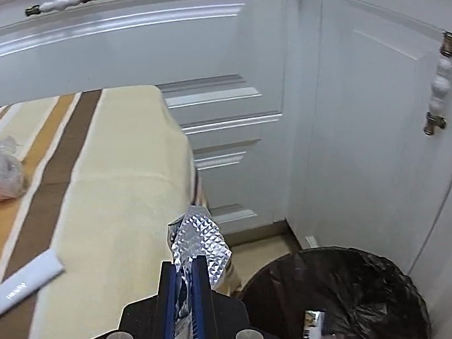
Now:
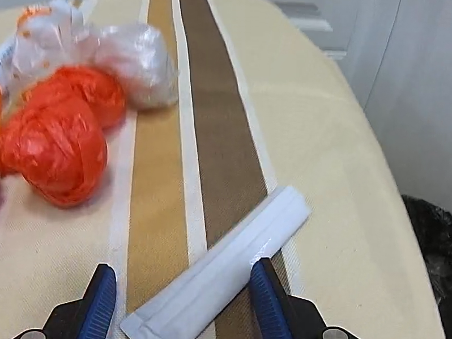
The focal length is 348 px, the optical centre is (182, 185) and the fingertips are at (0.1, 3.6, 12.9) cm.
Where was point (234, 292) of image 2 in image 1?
out of view
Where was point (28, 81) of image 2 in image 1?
out of view
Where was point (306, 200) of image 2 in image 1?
[61, 260]
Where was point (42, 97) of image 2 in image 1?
out of view
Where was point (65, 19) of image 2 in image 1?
out of view
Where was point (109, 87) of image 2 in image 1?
out of view
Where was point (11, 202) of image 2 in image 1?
out of view
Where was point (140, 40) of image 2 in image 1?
out of view
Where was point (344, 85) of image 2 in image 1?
[174, 161]
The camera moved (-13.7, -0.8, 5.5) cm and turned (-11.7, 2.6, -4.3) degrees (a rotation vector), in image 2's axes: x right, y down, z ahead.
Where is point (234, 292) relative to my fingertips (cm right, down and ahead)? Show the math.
Match in image 1: out of view, so can't triangulate
Depth: about 12.1 cm
Right of the camera: about 1.9 cm
Down from the camera: about 3.9 cm
From the fingertips = (right, down, depth) - fingertips = (1.9, 3.9, 12.1) - (0.1, 3.6, 12.9) = (1.8, 0.3, -0.8) cm
Would closing now pinch that exact spot? yes
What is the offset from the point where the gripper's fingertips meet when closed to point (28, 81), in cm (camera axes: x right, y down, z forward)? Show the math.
Match in image 1: out of view, so can't triangulate
Depth: about 18.7 cm
Right of the camera: about -9.2 cm
Down from the camera: about -6.2 cm
From the fingertips = (right, down, depth) - fingertips = (-9.2, -6.2, 18.7) - (0.1, 3.6, 12.9) = (-9.3, -9.8, 5.8) cm
Would closing now pinch that exact spot? no
